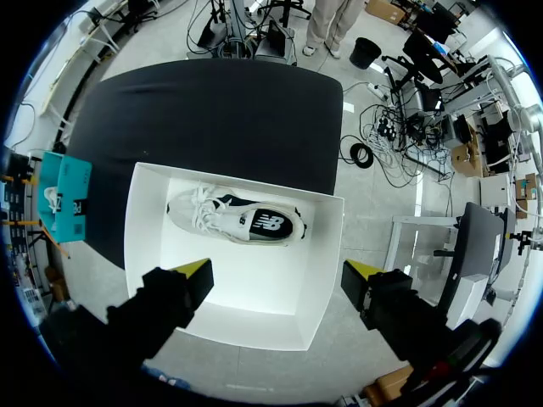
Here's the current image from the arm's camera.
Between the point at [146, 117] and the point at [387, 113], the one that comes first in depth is the point at [146, 117].
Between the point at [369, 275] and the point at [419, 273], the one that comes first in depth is the point at [369, 275].
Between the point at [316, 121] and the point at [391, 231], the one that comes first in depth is the point at [316, 121].
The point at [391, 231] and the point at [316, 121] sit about 1243 mm from each other.
